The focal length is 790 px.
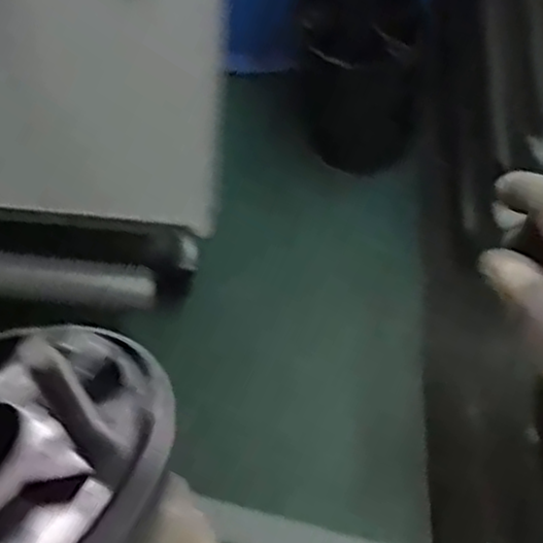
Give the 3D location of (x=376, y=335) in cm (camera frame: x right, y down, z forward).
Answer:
(8.4, 5.1, 62.6)

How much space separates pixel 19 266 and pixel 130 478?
0.843ft

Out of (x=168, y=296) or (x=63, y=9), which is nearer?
(x=63, y=9)

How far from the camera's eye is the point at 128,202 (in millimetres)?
524

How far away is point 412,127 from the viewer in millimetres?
678

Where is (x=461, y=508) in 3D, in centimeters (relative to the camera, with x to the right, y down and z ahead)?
(13.0, 16.2, 52.7)

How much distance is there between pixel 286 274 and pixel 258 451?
15.3 cm

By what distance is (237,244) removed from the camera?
686 millimetres

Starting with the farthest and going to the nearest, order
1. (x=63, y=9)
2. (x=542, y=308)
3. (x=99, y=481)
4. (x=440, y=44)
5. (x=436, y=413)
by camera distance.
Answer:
1. (x=440, y=44)
2. (x=436, y=413)
3. (x=63, y=9)
4. (x=542, y=308)
5. (x=99, y=481)

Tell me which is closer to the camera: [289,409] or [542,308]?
[542,308]

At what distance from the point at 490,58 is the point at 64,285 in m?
0.38

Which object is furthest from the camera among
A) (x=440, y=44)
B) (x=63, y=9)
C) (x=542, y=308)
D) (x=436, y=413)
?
(x=440, y=44)

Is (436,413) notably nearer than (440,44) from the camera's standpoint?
Yes

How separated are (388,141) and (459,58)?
8.8 cm

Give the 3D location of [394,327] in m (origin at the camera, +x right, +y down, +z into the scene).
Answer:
(0.098, 0.045, 0.624)

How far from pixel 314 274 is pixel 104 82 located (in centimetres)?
24.4

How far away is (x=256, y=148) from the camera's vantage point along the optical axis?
71.3 cm

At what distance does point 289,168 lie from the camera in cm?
70.5

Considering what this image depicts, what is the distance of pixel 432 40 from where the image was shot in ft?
2.20

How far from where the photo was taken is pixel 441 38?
0.67 metres

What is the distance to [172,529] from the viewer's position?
0.21m

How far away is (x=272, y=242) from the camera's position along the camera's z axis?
0.68 meters
